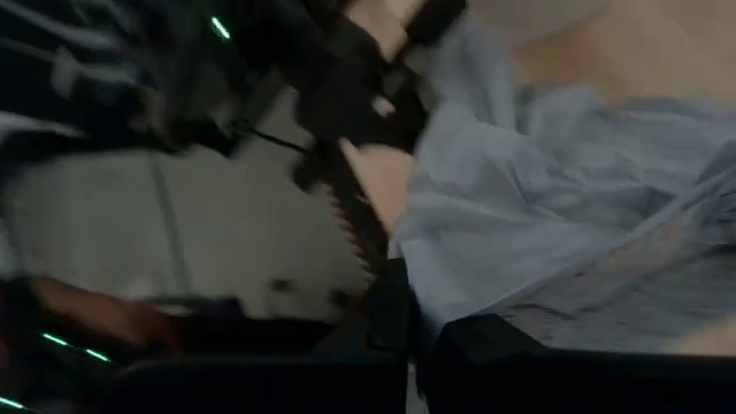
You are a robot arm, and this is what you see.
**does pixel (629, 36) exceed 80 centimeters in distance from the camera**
No

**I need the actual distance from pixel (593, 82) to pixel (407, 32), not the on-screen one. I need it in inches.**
10.9 inches

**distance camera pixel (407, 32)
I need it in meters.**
Its depth is about 0.265 meters.

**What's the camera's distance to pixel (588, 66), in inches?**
Looks like 16.8 inches.

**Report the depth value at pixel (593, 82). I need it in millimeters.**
About 420 millimeters from the camera.

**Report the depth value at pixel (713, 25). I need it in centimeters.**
It's roughly 35.8 centimeters from the lens.

